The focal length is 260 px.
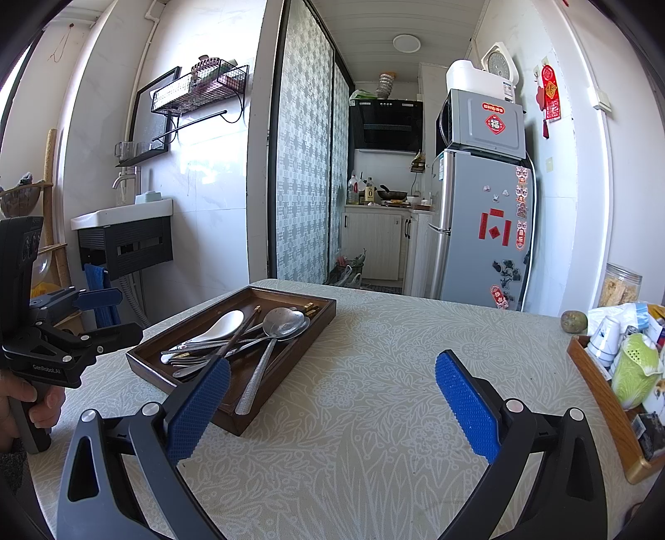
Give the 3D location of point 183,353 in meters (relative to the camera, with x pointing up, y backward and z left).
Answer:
(-0.088, -0.260, 0.178)

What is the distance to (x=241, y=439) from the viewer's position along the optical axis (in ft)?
0.594

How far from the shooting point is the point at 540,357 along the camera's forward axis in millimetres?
279

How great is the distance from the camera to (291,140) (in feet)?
3.686

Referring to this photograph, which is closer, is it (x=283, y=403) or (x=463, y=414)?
(x=463, y=414)

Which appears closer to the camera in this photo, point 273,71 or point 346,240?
point 273,71

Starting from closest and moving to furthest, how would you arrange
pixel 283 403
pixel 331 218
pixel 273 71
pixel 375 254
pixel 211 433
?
1. pixel 211 433
2. pixel 283 403
3. pixel 273 71
4. pixel 331 218
5. pixel 375 254

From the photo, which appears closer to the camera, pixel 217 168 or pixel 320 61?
pixel 217 168

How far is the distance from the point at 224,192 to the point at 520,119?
3.822ft

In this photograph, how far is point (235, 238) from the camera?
2.724 ft

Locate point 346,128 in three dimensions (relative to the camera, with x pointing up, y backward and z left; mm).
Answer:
(1496, -2199, -140)

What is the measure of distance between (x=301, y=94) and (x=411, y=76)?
174.5 cm

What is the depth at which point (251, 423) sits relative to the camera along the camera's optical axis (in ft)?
0.656

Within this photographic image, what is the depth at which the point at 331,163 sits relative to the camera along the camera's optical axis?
1827 mm

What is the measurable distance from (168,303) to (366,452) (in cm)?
117.9

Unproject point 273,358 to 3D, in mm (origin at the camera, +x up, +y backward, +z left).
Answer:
(-93, -289, 70)

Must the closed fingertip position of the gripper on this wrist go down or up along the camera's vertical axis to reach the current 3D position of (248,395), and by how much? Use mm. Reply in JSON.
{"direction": "down", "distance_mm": 64}

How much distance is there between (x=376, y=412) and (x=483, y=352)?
0.655 feet

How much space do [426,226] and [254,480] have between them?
135.3 centimetres

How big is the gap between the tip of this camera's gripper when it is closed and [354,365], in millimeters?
185

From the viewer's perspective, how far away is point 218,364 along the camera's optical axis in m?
0.093

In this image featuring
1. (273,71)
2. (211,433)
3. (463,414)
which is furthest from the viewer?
(273,71)

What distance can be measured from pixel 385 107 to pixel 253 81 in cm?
192.4

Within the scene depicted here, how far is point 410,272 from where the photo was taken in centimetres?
153.6

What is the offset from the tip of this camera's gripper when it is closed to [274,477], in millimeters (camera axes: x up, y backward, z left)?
(-113, -18, 45)

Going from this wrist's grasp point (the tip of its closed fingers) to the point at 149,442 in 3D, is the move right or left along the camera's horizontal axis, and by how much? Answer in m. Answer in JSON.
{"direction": "left", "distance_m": 0.051}

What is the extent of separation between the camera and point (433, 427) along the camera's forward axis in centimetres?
19.6
